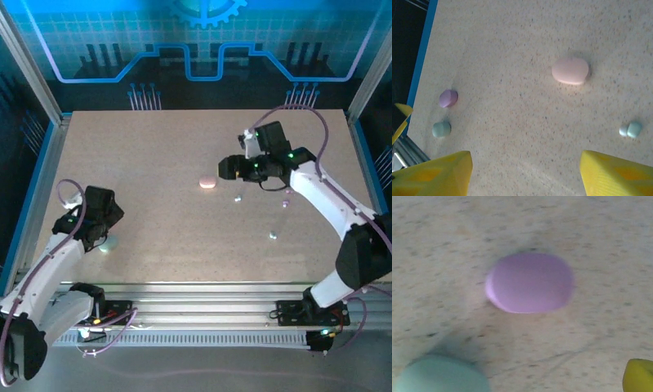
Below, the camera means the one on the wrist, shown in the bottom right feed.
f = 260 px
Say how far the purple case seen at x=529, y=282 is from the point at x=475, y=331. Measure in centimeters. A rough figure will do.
5cm
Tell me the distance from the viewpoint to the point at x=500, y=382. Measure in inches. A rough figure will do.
8in
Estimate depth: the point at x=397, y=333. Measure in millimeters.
175mm
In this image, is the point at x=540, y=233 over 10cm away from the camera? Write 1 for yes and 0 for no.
1
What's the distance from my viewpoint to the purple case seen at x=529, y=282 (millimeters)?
176mm
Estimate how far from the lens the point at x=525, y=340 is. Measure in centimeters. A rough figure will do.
20cm
